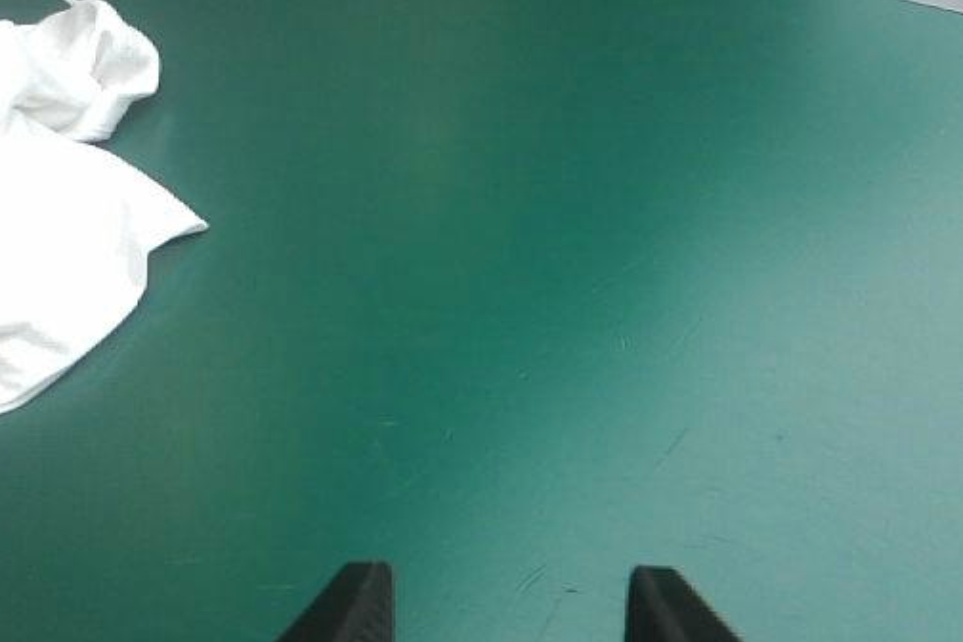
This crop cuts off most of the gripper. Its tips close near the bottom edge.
Robot, how far forward along the gripper's axis is the T-shirt at pixel <4, 312> from your fingertips? Report lengths in cm. Round it. Leave out the unit.

24

What is the lateral distance, with direction, from the gripper tips to the T-shirt at pixel <4, 312>? Report lengths in cm. Round it.

left: 19

